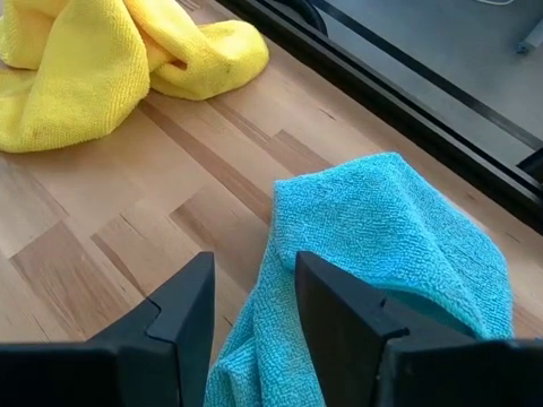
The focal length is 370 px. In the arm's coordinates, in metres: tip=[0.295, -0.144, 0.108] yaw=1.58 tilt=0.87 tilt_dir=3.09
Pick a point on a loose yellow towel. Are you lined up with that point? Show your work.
Loose yellow towel: at (71, 78)
Where the gripper would land if it went straight down: (230, 334)
Gap right in the image ≈ -0.110 m
Gap up in the image ≈ 0.158 m
Image right, in the arm's axes = (cos(yaw), sin(yaw)) = (cos(1.58), sin(1.58)) = (-0.009, 1.000)
Image up, in the arm's axes = (-sin(yaw), cos(yaw)) = (-1.000, -0.009)
Move = gap right × image right + gap up × image up = -0.110 × (-0.009, 1.000) + 0.158 × (-1.000, -0.009) = (-0.157, -0.111) m
Goal = tip + move = (0.295, -0.144) + (-0.157, -0.111) = (0.138, -0.255) m
Distance to move = √((-0.157)² + (-0.111)²) = 0.192 m
Lined up (within 0.02 m)? 0.192 ≥ 0.02, so no
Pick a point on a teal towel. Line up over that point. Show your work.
Teal towel: at (388, 226)
Where the gripper would land if it went straight down: (230, 334)
Gap right in the image ≈ 0.080 m
Gap up in the image ≈ 0.048 m
Image right, in the arm's axes = (cos(yaw), sin(yaw)) = (cos(1.58), sin(1.58)) = (-0.009, 1.000)
Image up, in the arm's axes = (-sin(yaw), cos(yaw)) = (-1.000, -0.009)
Move = gap right × image right + gap up × image up = 0.080 × (-0.009, 1.000) + 0.048 × (-1.000, -0.009) = (-0.049, 0.080) m
Goal = tip + move = (0.295, -0.144) + (-0.049, 0.080) = (0.246, -0.064) m
Distance to move = √((-0.049)² + 0.080²) = 0.094 m
Already lined up (within 0.02 m)? 0.094 ≥ 0.02, so no
